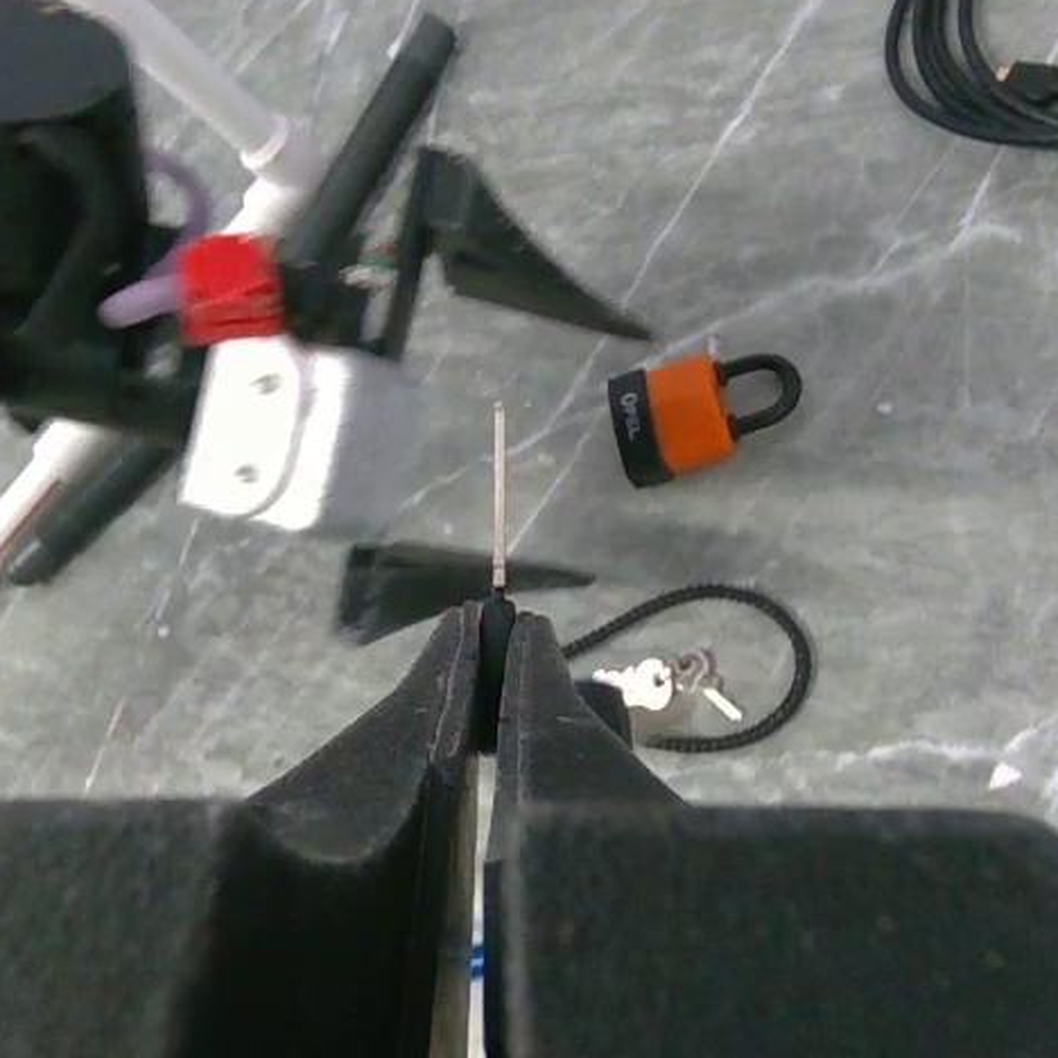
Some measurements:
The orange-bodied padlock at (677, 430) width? 4.3 cm
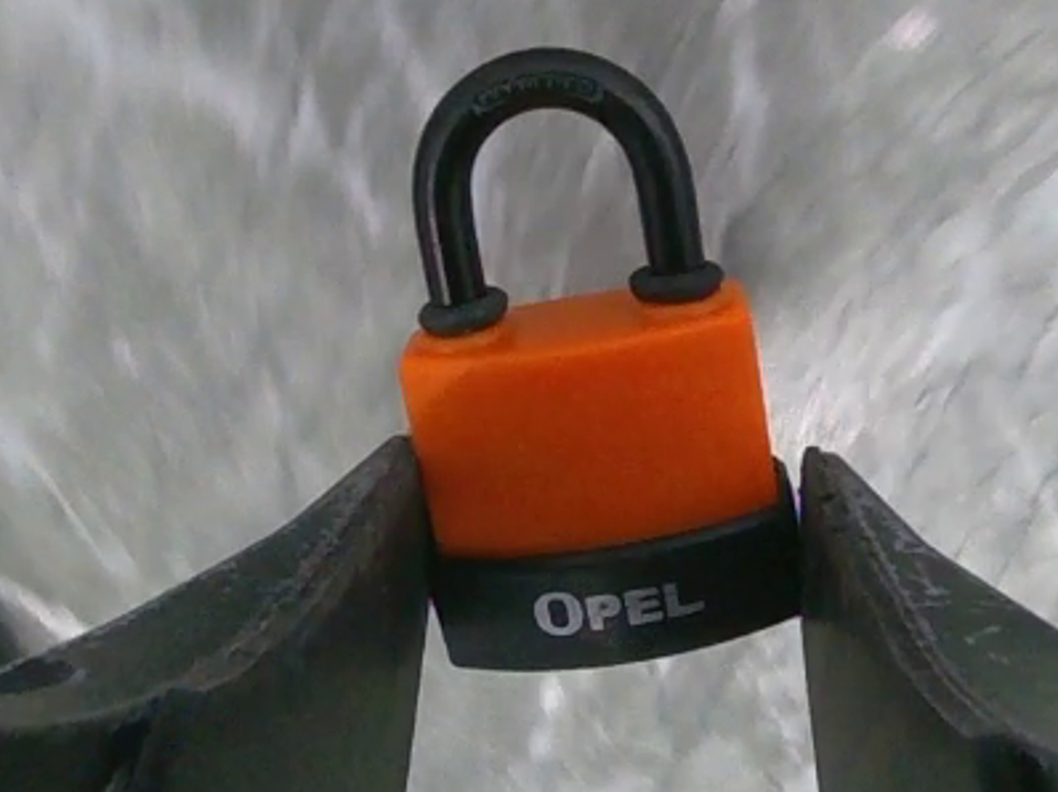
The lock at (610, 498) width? 4.1 cm
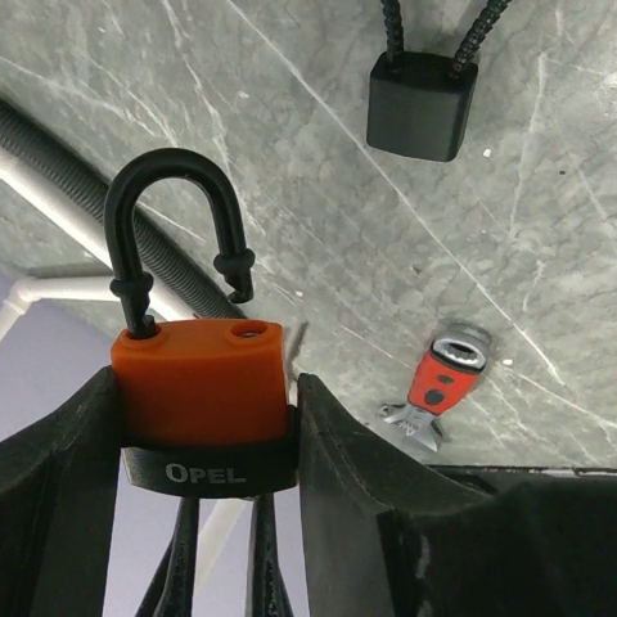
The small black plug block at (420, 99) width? 3.3 cm
